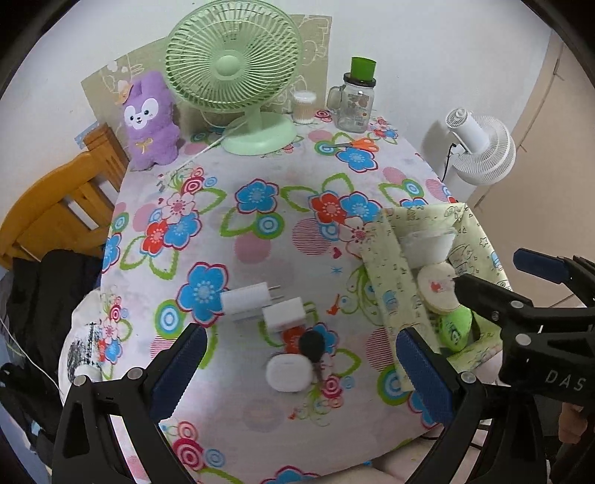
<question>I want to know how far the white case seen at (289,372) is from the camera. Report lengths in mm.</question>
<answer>236</answer>
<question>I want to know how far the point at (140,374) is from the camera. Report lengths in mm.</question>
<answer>64</answer>
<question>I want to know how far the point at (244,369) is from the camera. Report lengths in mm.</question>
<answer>253</answer>
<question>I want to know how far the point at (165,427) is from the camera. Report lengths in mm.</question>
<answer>205</answer>
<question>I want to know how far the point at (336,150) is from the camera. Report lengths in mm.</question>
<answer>442</answer>
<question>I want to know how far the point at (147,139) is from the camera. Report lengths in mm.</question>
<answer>358</answer>
